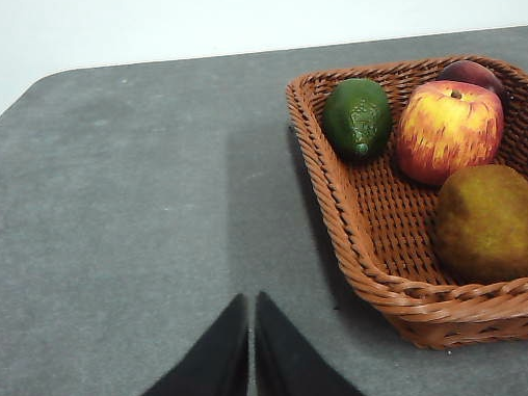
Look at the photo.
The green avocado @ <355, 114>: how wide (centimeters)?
about 5.3 centimeters
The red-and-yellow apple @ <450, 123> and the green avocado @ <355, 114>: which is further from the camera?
the green avocado
